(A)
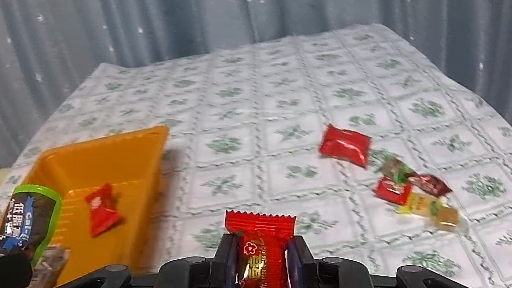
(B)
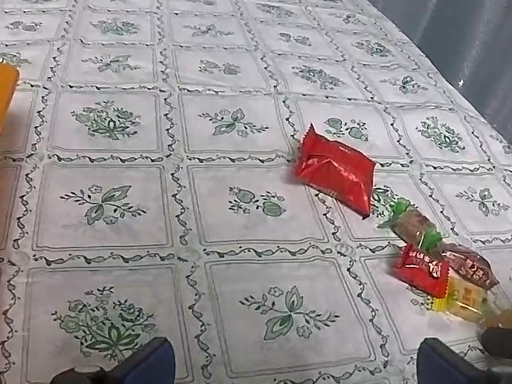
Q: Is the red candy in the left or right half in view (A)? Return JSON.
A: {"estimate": "right"}
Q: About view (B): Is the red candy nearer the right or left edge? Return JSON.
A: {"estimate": "right"}
